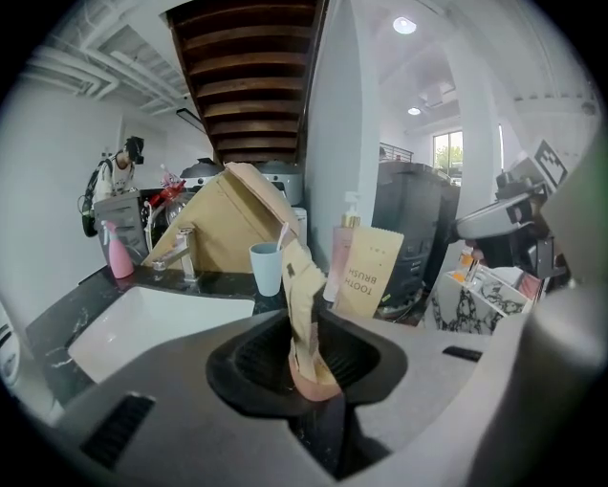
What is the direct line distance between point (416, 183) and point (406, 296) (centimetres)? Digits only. 77.7
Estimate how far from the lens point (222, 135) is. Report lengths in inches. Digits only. 63.4
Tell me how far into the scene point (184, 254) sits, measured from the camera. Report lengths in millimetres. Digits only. 328
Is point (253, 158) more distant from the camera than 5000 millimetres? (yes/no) no
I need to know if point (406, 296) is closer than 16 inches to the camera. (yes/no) no
